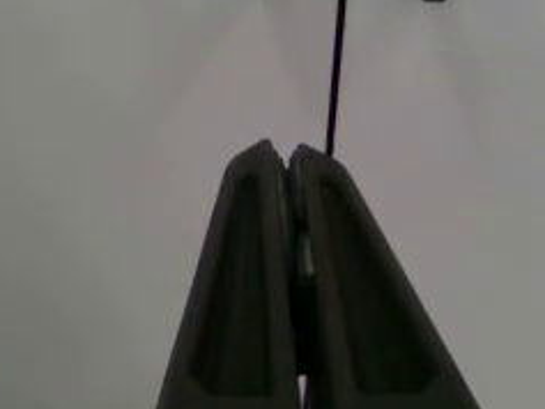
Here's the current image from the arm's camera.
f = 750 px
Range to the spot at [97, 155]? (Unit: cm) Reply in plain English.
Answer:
It's about 44.2 centimetres away.
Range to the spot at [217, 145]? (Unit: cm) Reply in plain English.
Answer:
It's about 42.7 centimetres away.
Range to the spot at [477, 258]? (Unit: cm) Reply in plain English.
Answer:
It's about 45.7 centimetres away.
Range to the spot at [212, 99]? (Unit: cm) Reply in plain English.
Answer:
It's about 40.8 centimetres away.
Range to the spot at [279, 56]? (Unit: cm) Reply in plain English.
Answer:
It's about 38.6 centimetres away.
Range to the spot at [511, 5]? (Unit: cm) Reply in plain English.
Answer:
It's about 35.5 centimetres away.
